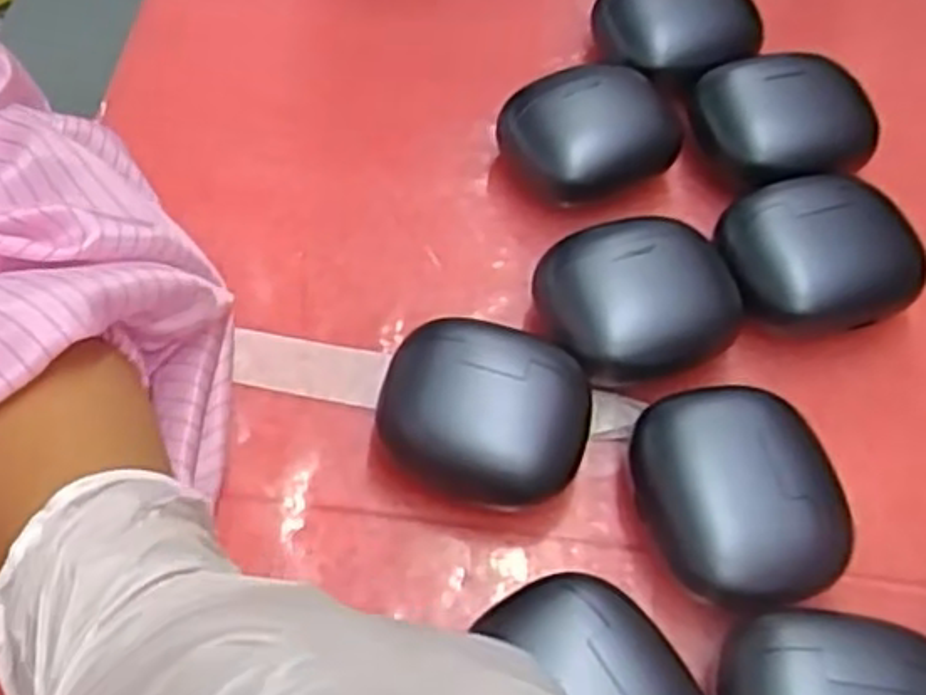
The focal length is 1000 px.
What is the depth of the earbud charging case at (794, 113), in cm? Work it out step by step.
Edges: (689, 121), (878, 121)
True size ≈ 6.4 cm
Size in the image = 878 - 689 = 189 px
Distance = focal length × true size / size in the image = 1000 × 6.4 / 189 = 33.9 cm
